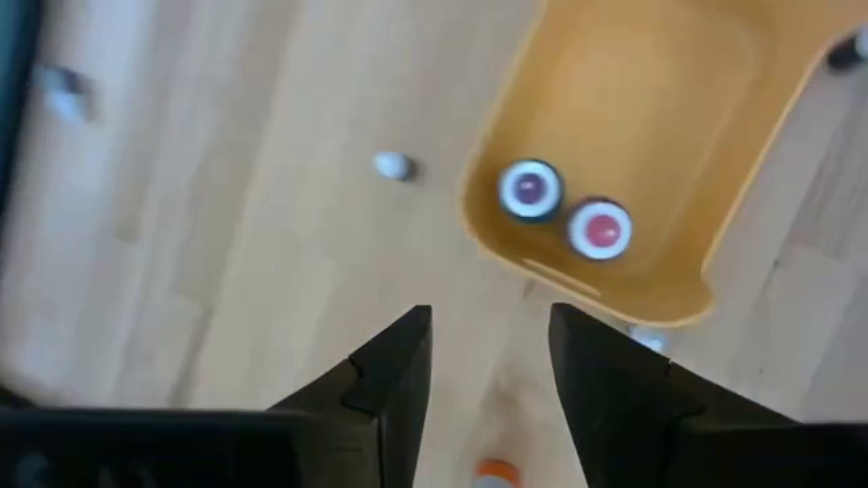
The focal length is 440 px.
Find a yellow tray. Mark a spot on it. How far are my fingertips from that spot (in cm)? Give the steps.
Where the fingertips would meet: pixel (478, 325), depth: about 11.0 cm
Yellow tray: pixel (648, 95), depth: about 29.1 cm
Ahead = object depth - fingertip depth = 29.1 - 11.0 = 18.1 cm
Right of the fingertips: about 13.0 cm
Down from the fingertips: about -12.1 cm
Straight-line distance = sqrt(ahead^2 + right^2 + down^2) = sqrt(18.1^2 + 13.0^2 + (-12.1)^2) = 25.4 cm
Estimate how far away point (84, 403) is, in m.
0.409
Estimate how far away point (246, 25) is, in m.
0.353
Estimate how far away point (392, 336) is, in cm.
8.7
